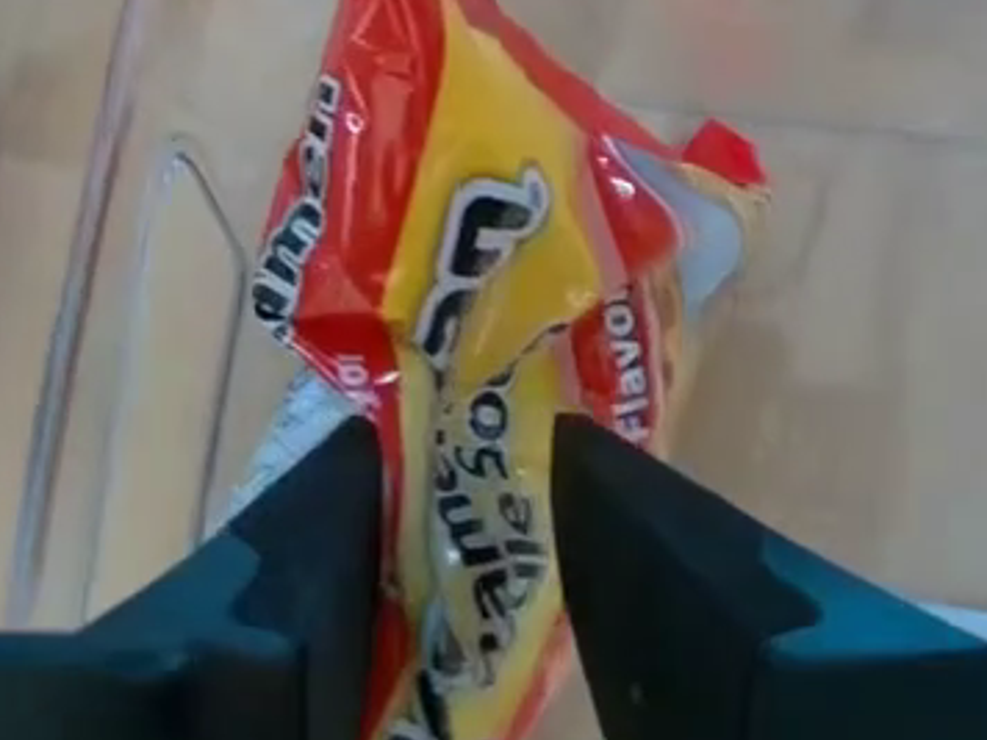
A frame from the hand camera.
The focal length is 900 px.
What left/right and up/down correction puts the red-and-yellow Maruchan packet near (478,198) dead ahead of the jaws? I need it in cm.
0.1 to the right; 3.1 up

